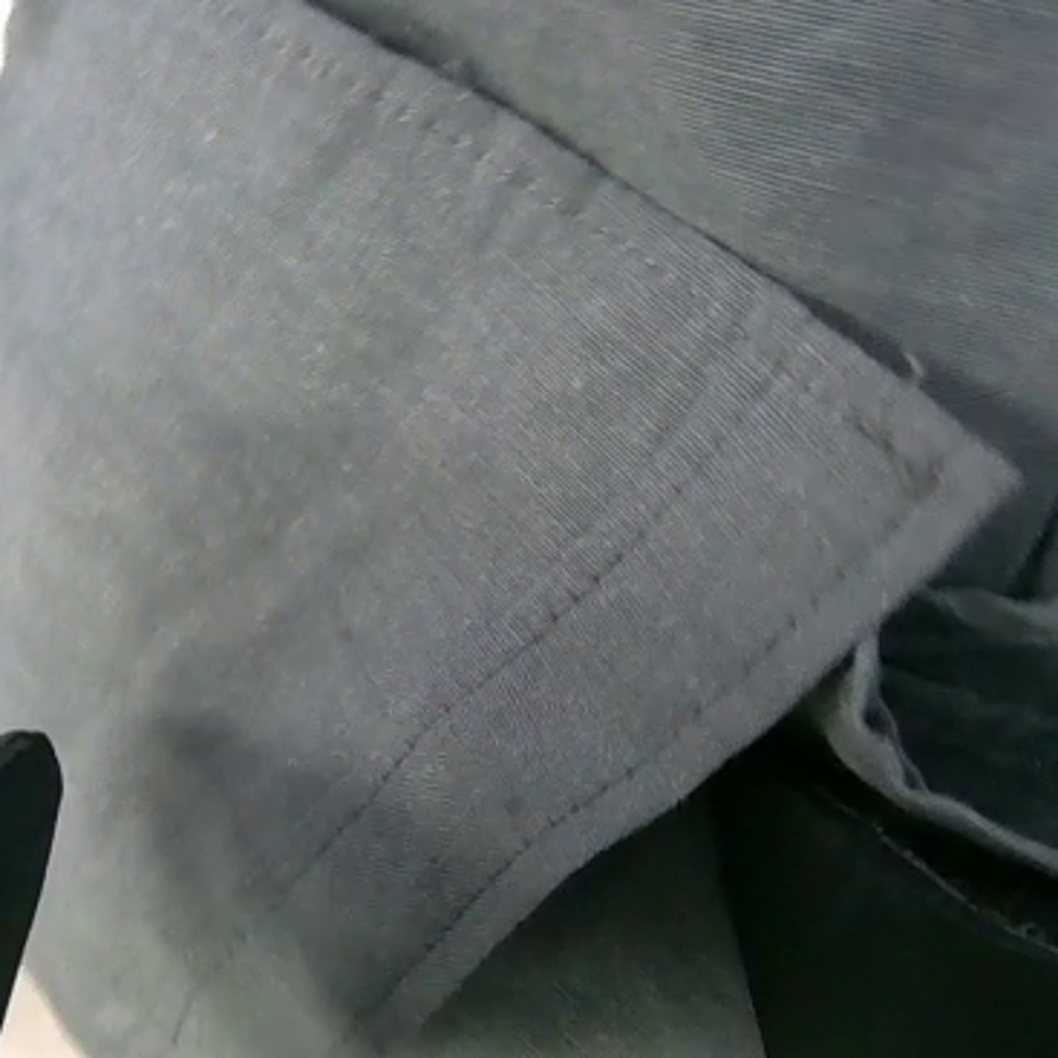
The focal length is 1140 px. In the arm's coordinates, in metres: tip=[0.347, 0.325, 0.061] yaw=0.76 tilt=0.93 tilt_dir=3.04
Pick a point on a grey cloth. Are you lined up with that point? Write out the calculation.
Grey cloth: pixel (482, 335)
Going straight down, the gripper lands at: (483, 712)
Error right in the image ~ 0.013 m
Error up in the image ~ 0.053 m
Image right, in the arm's axes = (cos(yaw), sin(yaw)) = (cos(0.76), sin(0.76)) = (0.725, 0.689)
Image up, in the arm's axes = (-sin(yaw), cos(yaw)) = (-0.689, 0.725)
Move = error right * image right + error up * image up = 0.013 * (0.725, 0.689) + 0.053 * (-0.689, 0.725) = (-0.027, 0.047) m
New position = tip + move = (0.347, 0.325) + (-0.027, 0.047) = (0.320, 0.372) m
Length of the move = sqrt((-0.027)**2 + 0.047**2) = 0.054 m
Lined up (within 0.02 m)? 0.054 >= 0.02, so no
